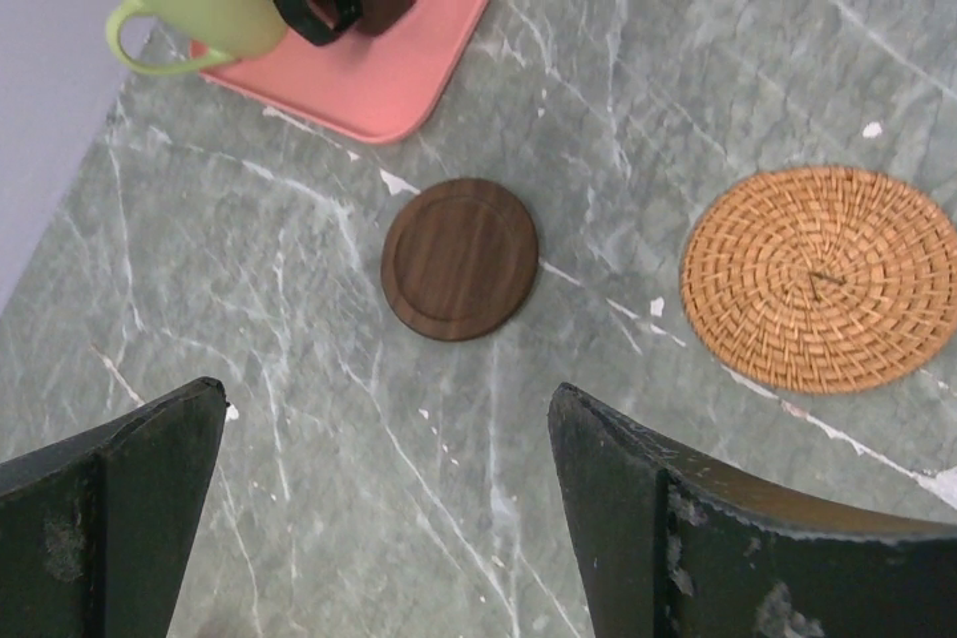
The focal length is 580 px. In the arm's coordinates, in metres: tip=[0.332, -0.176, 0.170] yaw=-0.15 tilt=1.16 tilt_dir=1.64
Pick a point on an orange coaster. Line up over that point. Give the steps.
Orange coaster: at (824, 262)
Spot straight below the gripper: (533, 420)
Gap right in the image ≈ 0.126 m
Gap up in the image ≈ 0.063 m
Image right, in the arm's axes = (cos(yaw), sin(yaw)) = (cos(-0.15), sin(-0.15)) = (0.989, -0.149)
Image up, in the arm's axes = (-sin(yaw), cos(yaw)) = (0.149, 0.989)
Move = gap right × image right + gap up × image up = 0.126 × (0.989, -0.149) + 0.063 × (0.149, 0.989) = (0.134, 0.044) m
New position = tip + move = (0.332, -0.176) + (0.134, 0.044) = (0.466, -0.132) m
Distance to move = √(0.134² + 0.044²) = 0.141 m
Lined up before moving (within 0.02 m)? 0.141 ≥ 0.02, so no
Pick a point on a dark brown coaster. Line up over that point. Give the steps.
Dark brown coaster: at (460, 242)
Spot straight below the gripper: (533, 420)
Gap right in the image ≈ -0.035 m
Gap up in the image ≈ 0.095 m
Image right, in the arm's axes = (cos(yaw), sin(yaw)) = (cos(-0.15), sin(-0.15)) = (0.989, -0.149)
Image up, in the arm's axes = (-sin(yaw), cos(yaw)) = (0.149, 0.989)
Move = gap right × image right + gap up × image up = -0.035 × (0.989, -0.149) + 0.095 × (0.149, 0.989) = (-0.020, 0.099) m
New position = tip + move = (0.332, -0.176) + (-0.020, 0.099) = (0.312, -0.077) m
Distance to move = √((-0.020)² + 0.099²) = 0.101 m
Lined up before moving (within 0.02 m)? 0.101 ≥ 0.02, so no
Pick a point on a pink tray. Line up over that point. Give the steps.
Pink tray: at (363, 85)
Spot straight below the gripper: (533, 420)
Gap right in the image ≈ -0.097 m
Gap up in the image ≈ 0.208 m
Image right, in the arm's axes = (cos(yaw), sin(yaw)) = (cos(-0.15), sin(-0.15)) = (0.989, -0.149)
Image up, in the arm's axes = (-sin(yaw), cos(yaw)) = (0.149, 0.989)
Move = gap right × image right + gap up × image up = -0.097 × (0.989, -0.149) + 0.208 × (0.149, 0.989) = (-0.065, 0.220) m
New position = tip + move = (0.332, -0.176) + (-0.065, 0.220) = (0.267, 0.044) m
Distance to move = √((-0.065)² + 0.220²) = 0.229 m
Lined up before moving (within 0.02 m)? 0.229 ≥ 0.02, so no
